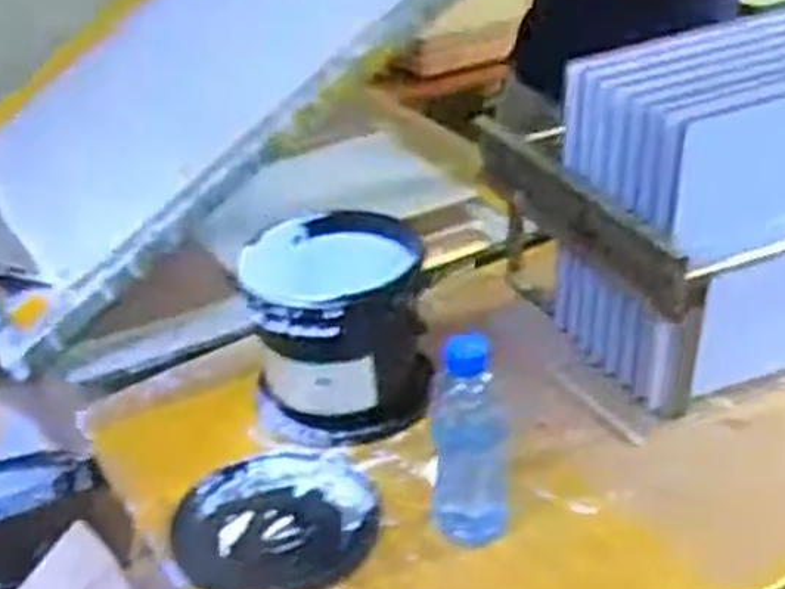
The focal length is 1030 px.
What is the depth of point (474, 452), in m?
0.904
